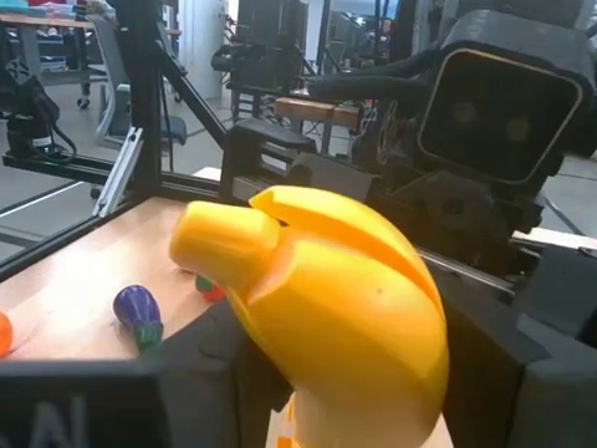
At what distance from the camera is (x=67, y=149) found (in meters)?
0.75

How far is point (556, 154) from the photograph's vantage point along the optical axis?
0.462 ft

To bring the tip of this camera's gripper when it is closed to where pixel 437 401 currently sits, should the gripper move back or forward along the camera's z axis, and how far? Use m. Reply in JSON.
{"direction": "back", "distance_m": 0.036}

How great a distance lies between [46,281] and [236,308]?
17.49 inches

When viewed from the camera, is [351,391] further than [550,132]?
No

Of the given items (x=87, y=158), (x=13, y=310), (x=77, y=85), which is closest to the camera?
(x=13, y=310)

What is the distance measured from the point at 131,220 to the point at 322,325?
57.0 centimetres

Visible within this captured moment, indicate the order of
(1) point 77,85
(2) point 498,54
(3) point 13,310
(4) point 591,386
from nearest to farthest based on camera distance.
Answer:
(4) point 591,386 → (2) point 498,54 → (3) point 13,310 → (1) point 77,85

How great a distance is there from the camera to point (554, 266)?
0.407ft

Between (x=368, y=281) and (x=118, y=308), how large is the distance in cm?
35.5

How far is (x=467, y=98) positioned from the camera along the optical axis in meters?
0.14

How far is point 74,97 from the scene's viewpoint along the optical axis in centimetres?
377.5

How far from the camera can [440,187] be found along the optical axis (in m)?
0.15

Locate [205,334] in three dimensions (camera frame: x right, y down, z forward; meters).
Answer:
(-0.015, 0.018, 0.067)

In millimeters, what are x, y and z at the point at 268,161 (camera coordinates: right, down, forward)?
(-13, -26, 170)

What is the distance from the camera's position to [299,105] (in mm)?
1839

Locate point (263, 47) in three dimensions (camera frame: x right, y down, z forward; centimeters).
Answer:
(-17.8, -88.7, 202.4)

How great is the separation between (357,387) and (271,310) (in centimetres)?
2.0

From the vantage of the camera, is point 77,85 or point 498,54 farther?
point 77,85

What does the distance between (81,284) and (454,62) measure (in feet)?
1.41

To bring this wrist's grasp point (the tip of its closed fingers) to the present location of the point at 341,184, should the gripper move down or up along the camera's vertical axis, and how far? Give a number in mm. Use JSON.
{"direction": "up", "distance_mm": 32}

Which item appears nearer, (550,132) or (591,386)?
(591,386)

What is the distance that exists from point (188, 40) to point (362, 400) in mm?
3915

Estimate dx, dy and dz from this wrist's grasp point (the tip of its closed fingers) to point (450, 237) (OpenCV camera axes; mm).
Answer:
(47, -13, 45)

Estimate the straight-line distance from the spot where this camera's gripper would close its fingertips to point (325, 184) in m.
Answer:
0.06

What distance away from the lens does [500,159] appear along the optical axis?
148 millimetres

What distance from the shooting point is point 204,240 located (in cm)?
6.5
